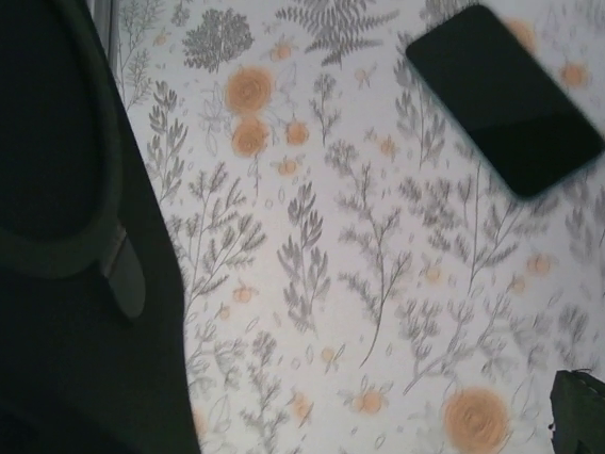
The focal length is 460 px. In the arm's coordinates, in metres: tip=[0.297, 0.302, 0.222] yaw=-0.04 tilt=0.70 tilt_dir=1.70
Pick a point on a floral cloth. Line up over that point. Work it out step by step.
Floral cloth: at (398, 294)
Spot straight below the gripper: (408, 369)
Offset right in the image ≈ -0.005 m
Offset up in the image ≈ 0.048 m
Image right, in the arm's axes = (cos(yaw), sin(yaw)) = (cos(-0.04), sin(-0.04)) = (0.999, -0.040)
Image up, in the arm's axes = (-sin(yaw), cos(yaw)) = (0.040, 0.999)
Move = offset right × image right + offset up × image up = -0.005 × (0.999, -0.040) + 0.048 × (0.040, 0.999) = (-0.003, 0.048) m
Goal = tip + move = (0.297, 0.302) + (-0.003, 0.048) = (0.294, 0.350) m
Length of the move = √((-0.003)² + 0.048²) = 0.048 m
Lined up before moving (within 0.02 m)? 0.048 ≥ 0.02, so no
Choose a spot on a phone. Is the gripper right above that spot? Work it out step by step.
Phone: at (534, 134)
Spot straight below the gripper: (408, 369)
Offset right in the image ≈ 0.087 m
Offset up in the image ≈ 0.150 m
Image right, in the arm's axes = (cos(yaw), sin(yaw)) = (cos(-0.04), sin(-0.04)) = (0.999, -0.040)
Image up, in the arm's axes = (-sin(yaw), cos(yaw)) = (0.040, 0.999)
Move = offset right × image right + offset up × image up = 0.087 × (0.999, -0.040) + 0.150 × (0.040, 0.999) = (0.093, 0.146) m
Goal = tip + move = (0.297, 0.302) + (0.093, 0.146) = (0.390, 0.448) m
Length of the move = √(0.093² + 0.146²) = 0.173 m
Lined up (within 0.02 m)? 0.173 ≥ 0.02, so no
